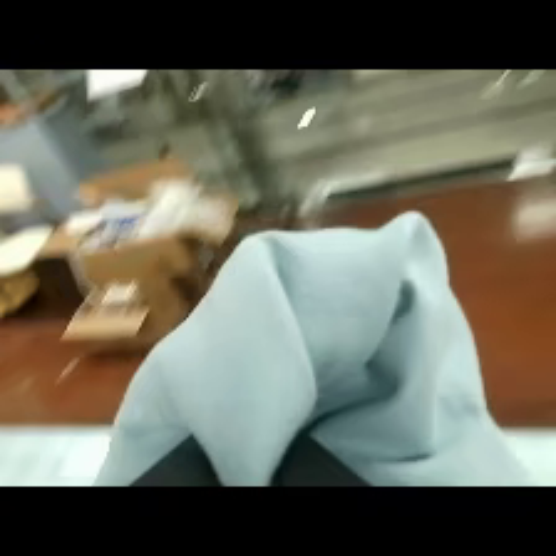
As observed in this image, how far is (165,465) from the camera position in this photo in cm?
14.3
